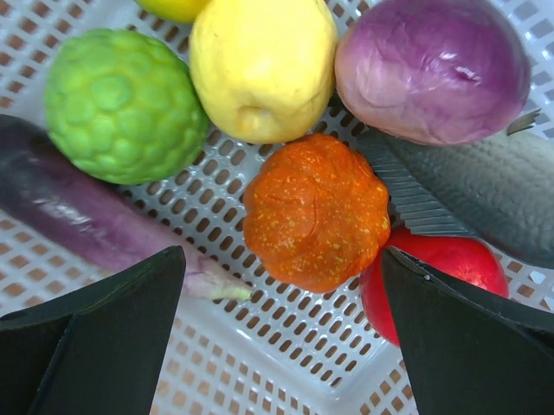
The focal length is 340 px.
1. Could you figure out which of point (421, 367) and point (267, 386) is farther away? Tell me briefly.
Point (267, 386).
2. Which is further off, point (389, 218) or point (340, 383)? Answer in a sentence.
Point (340, 383) lies farther out.
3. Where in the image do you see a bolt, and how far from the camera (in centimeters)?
This photo doesn't show any bolt.
